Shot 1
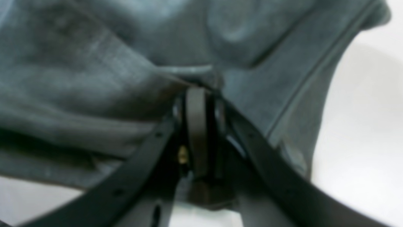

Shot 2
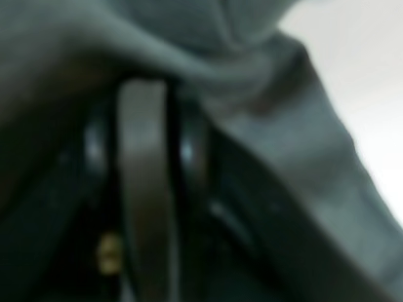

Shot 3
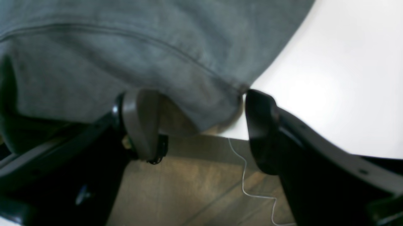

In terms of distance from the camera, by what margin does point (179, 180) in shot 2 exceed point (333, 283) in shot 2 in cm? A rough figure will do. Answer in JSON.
{"estimate_cm": 2}
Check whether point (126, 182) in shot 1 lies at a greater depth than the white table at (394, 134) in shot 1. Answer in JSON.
{"estimate": false}
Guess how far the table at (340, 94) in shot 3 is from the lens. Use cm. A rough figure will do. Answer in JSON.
{"estimate_cm": 12}
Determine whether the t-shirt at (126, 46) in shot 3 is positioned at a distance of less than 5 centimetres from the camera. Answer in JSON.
{"estimate": false}
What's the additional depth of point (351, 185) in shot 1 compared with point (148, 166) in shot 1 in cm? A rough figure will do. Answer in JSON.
{"estimate_cm": 4}
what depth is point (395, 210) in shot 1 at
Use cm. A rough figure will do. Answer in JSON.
{"estimate_cm": 10}
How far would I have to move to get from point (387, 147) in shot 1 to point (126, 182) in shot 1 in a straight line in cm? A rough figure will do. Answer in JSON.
{"estimate_cm": 12}
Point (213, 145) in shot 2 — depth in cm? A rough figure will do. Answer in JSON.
{"estimate_cm": 9}
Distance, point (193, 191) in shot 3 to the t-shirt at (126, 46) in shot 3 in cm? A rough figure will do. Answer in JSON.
{"estimate_cm": 106}
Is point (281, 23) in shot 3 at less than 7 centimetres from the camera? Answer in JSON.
{"estimate": false}
